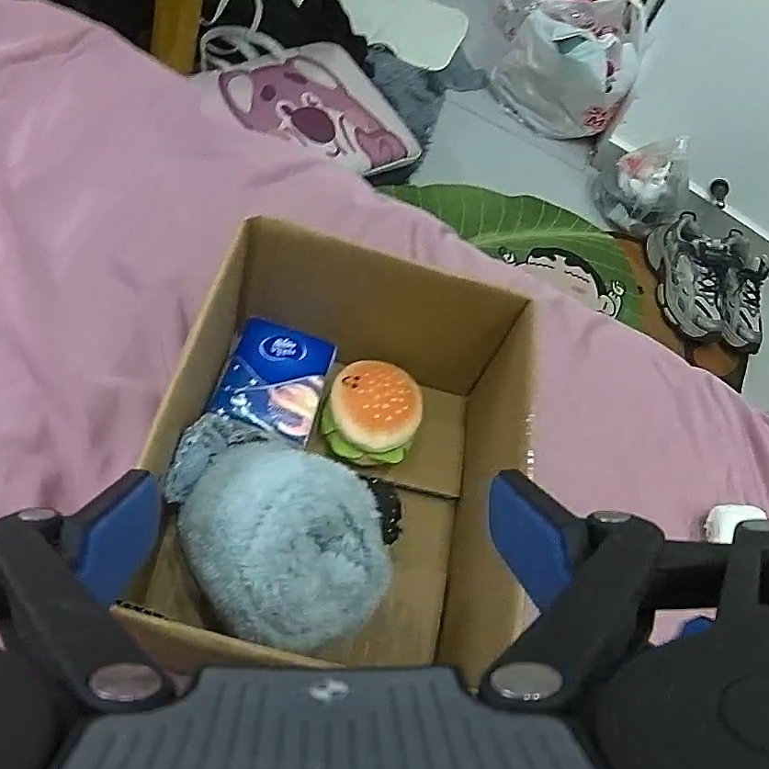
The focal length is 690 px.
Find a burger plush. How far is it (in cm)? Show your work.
Position in the image: (373, 412)
Edges: (326, 398), (417, 430)
Apparent size = √((417 − 326)² + (430 − 398)²) = 96 px
Actual size ≈ 4.7 cm
Depth = focal length × actual size / apparent size = 690 × 4.7 / 96 = 33.8 cm
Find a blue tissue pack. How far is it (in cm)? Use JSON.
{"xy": [277, 379], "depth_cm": 33.6}
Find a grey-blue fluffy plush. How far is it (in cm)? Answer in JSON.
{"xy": [284, 557], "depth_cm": 23.5}
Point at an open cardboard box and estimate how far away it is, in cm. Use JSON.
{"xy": [504, 387], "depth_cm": 31.7}
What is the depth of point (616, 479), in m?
0.374
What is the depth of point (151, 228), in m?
0.401
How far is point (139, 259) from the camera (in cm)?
38.8
